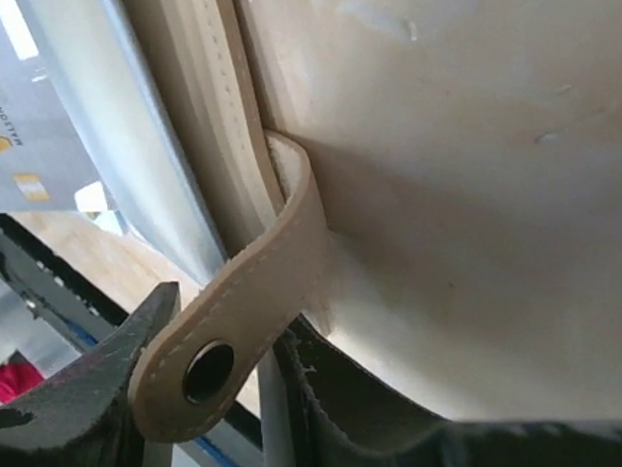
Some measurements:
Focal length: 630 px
Q1. I want to know how far the point at [354, 32] is from the camera.
A: 137 millimetres
B: 83 millimetres
A1. B

Q2. I want to know how far the point at [612, 226] is from the camera.
A: 143 millimetres
B: 78 millimetres
A2. B

Q3. I want to know how far the point at [548, 13] is from the camera.
A: 19 millimetres
B: 36 millimetres
C: 65 millimetres
D: 119 millimetres
A3. C

Q4. I want to know how far the point at [250, 92] is from the camera.
A: 158 millimetres
B: 44 millimetres
C: 68 millimetres
D: 103 millimetres
A4. D

Q5. I want to know how far the point at [583, 70] is from the camera.
A: 129 millimetres
B: 67 millimetres
C: 35 millimetres
A5. B

